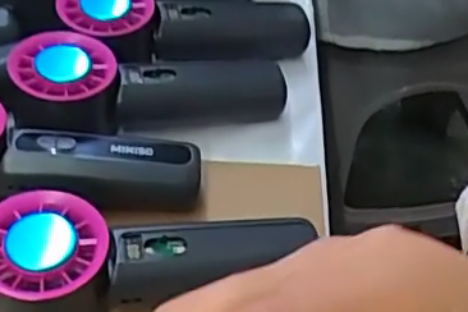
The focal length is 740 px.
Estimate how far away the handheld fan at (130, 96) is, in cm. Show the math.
Endpoints: (9, 76), (286, 99)
Physical span ≈ 16.5 cm
Span in pixels = √((286 - 9)² + (99 - 76)²) = 278 px
Depth = focal length × physical span / span in pixels = 740 × 16.5 / 278 = 43.9 cm
